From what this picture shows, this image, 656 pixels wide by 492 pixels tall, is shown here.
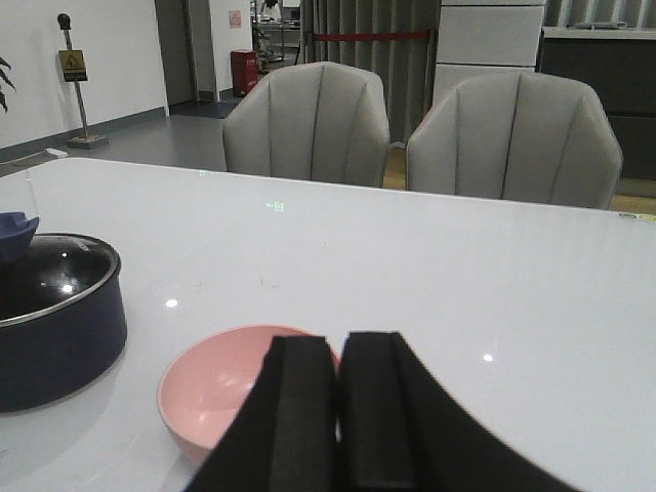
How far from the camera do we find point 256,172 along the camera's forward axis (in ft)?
4.822

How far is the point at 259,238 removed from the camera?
73.5 centimetres

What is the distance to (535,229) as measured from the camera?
76.1 cm

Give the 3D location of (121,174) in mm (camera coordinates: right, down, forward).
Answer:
(-406, -118, 1013)

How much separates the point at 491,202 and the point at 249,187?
17.11 inches

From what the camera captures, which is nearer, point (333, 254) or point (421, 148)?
point (333, 254)

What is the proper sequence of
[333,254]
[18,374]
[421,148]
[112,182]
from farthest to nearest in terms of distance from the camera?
[421,148] > [112,182] > [333,254] > [18,374]

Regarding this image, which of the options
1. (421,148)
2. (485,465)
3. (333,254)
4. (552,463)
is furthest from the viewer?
(421,148)

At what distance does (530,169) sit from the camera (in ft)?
4.062

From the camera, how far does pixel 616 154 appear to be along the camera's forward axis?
3.546ft

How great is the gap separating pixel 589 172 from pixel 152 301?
3.208ft

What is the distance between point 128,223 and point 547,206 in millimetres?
679

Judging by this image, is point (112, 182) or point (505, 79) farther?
point (505, 79)

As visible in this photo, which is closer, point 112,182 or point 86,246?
point 86,246

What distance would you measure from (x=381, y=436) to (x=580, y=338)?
19.57 inches

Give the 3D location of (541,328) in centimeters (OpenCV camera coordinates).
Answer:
(22.4, 9.8, 52.6)

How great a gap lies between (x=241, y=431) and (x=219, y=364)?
0.346 m

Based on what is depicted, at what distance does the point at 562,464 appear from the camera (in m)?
0.370

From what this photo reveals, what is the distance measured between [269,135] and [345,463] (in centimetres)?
143.2

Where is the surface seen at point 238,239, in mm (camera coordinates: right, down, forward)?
(-126, 8, 731)

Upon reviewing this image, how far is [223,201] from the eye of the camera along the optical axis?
2.863 feet

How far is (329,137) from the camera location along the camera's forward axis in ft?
4.702

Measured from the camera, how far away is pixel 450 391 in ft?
1.446
